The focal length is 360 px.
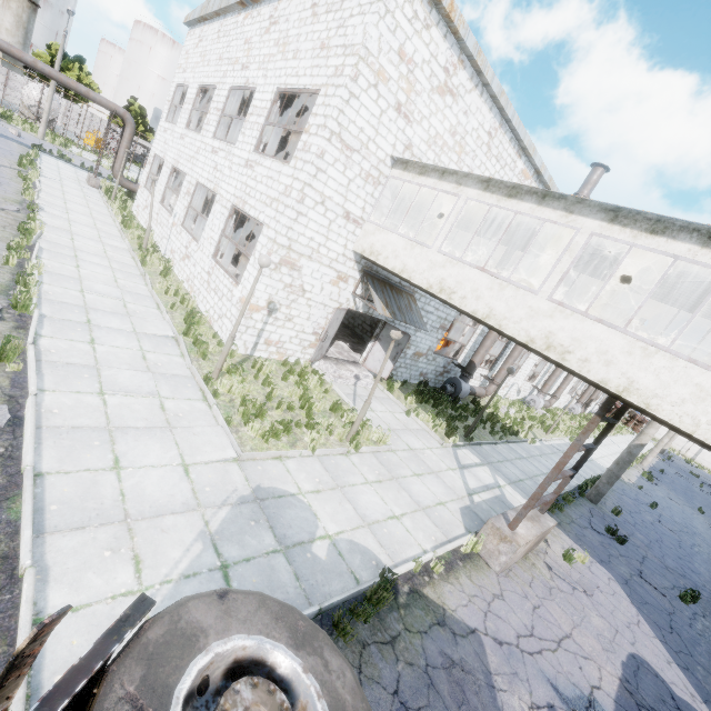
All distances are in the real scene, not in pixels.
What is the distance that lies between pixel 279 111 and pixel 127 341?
2331cm

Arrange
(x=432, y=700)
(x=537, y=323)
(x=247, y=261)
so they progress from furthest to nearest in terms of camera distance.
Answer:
(x=247, y=261) → (x=537, y=323) → (x=432, y=700)

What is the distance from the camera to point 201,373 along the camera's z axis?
9.16 metres

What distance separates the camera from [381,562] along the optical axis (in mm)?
6363

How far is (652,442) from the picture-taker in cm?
5775

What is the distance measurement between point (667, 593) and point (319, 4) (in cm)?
2066

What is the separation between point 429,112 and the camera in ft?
35.9

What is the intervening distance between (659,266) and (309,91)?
10564 millimetres

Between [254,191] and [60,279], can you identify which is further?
[254,191]

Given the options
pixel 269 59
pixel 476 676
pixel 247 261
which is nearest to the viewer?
pixel 476 676

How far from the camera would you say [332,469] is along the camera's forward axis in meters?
8.20

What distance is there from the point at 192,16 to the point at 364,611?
27.5 m

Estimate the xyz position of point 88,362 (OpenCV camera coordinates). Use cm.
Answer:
(-555, 15, 738)

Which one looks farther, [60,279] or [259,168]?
[259,168]

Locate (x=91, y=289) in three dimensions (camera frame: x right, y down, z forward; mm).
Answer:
(-7660, -1919, 10320)

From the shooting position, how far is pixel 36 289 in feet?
28.5

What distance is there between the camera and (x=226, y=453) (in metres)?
6.82

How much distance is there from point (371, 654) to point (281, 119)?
29758 mm

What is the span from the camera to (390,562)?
647 cm

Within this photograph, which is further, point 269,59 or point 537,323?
point 269,59

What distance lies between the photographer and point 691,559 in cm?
1483

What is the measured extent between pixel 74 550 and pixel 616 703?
877 cm

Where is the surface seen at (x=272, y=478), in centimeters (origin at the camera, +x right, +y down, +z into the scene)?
(-162, 240, 696)
